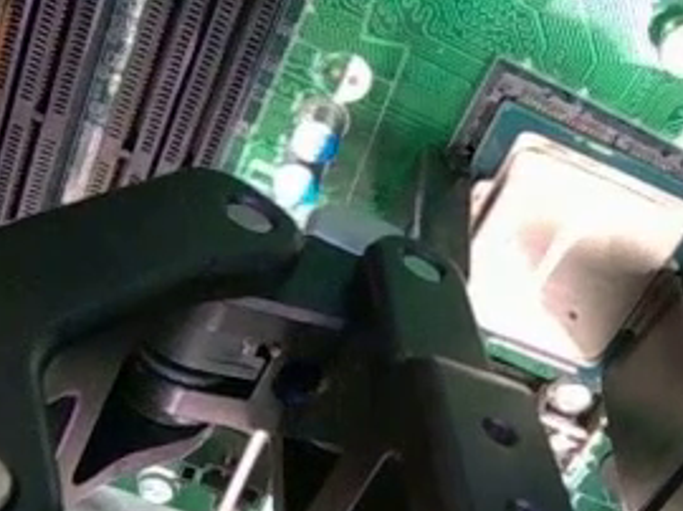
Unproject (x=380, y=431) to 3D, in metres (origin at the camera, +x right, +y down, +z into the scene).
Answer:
(0.004, 0.017, 0.094)

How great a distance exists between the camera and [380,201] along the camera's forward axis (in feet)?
0.51

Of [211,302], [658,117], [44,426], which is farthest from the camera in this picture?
[658,117]

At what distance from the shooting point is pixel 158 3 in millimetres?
138

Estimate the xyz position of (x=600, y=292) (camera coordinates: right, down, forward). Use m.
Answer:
(0.040, 0.006, 0.151)

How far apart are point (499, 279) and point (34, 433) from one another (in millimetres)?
92

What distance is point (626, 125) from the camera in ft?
0.46

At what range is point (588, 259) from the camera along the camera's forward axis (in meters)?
0.15

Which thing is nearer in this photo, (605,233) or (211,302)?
(211,302)

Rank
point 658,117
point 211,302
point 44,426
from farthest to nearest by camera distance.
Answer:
point 658,117 → point 211,302 → point 44,426

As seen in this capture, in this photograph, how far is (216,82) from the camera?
144 mm

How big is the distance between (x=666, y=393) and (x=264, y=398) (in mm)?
58

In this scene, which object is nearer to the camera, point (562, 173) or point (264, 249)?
point (264, 249)

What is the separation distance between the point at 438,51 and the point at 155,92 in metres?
0.04

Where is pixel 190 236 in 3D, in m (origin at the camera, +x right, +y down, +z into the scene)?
(-0.015, -0.002, 0.103)

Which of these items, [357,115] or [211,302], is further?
[357,115]

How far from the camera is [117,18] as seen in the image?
0.14 m

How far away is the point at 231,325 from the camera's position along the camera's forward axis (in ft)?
0.36

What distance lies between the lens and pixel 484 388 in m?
0.09

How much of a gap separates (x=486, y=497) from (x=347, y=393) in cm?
3.2

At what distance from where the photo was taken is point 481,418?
8.8 cm
